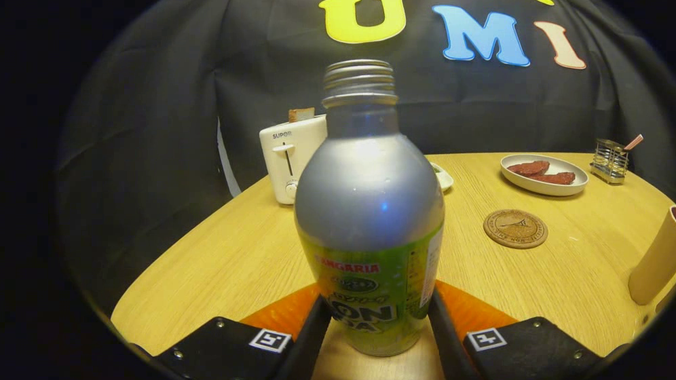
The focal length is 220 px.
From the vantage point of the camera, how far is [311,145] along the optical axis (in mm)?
337

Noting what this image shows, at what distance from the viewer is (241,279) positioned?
8.85 inches

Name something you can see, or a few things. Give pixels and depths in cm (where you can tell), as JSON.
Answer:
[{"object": "uncapped silver bottle", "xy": [369, 214], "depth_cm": 7.1}, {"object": "round brown coaster", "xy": [515, 229], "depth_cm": 19.9}, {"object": "tall beige cup", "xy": [662, 254]}, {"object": "white plate", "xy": [543, 185], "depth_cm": 23.8}, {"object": "white toaster", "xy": [291, 156], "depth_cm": 34.2}, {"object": "small wire rack", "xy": [609, 159]}]

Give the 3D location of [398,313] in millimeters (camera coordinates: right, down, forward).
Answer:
(26, 69, 90)

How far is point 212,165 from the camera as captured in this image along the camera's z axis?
0.744 meters

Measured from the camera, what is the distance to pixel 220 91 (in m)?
0.697

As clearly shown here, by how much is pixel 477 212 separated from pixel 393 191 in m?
0.256

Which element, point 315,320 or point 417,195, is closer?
point 417,195

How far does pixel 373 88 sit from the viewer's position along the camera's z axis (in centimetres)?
7.5

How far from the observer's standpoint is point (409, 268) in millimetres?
78

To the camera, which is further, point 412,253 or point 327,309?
point 327,309

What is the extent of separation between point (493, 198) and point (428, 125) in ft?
1.347

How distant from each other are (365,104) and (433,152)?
2.094 ft

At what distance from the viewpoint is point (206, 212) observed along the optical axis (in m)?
0.731

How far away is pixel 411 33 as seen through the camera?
0.505 m

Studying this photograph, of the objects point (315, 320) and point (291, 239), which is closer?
point (315, 320)

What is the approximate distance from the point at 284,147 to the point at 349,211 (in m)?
0.286

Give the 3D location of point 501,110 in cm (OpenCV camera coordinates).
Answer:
(50.7, -30.3, 52.8)
